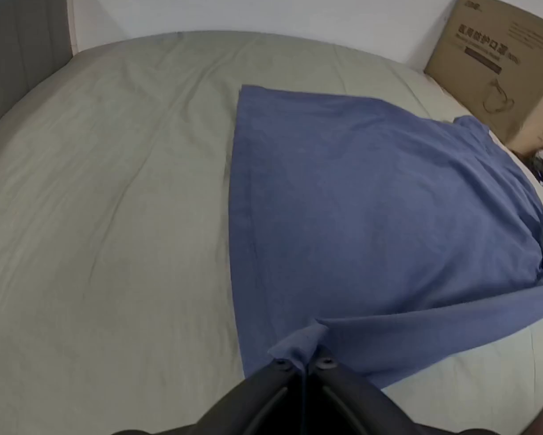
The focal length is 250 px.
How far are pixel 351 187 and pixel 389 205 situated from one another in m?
0.05

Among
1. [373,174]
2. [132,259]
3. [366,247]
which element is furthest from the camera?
[373,174]

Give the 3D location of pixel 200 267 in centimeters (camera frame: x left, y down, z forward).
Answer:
(5.7, 3.9, 19.5)

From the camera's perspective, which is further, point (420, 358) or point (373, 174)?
point (373, 174)

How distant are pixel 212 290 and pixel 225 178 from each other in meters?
0.12

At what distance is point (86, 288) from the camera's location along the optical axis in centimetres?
17.0

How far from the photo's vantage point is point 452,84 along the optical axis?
776 millimetres

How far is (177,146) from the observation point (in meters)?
0.29

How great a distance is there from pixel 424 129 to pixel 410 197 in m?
0.20

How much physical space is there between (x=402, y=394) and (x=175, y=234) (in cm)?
23.3

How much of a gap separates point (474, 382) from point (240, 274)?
243 millimetres

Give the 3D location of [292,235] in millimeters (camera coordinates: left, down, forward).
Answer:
(-19, 16, 225)

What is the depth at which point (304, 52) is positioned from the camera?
651 millimetres

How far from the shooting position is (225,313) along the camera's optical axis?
174 mm

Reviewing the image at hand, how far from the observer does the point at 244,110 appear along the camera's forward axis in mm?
350

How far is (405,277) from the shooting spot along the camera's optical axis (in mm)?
208

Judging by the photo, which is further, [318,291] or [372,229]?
[372,229]

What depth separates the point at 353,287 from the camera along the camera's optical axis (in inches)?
7.84

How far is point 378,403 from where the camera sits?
2.19 inches

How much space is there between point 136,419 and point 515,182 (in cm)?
68.4

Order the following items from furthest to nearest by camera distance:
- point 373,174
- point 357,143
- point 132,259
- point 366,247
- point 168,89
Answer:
1. point 168,89
2. point 357,143
3. point 373,174
4. point 366,247
5. point 132,259

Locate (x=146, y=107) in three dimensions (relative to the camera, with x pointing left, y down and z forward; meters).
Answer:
(0.199, -0.175, 0.347)

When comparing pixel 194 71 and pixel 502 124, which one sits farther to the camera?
pixel 502 124
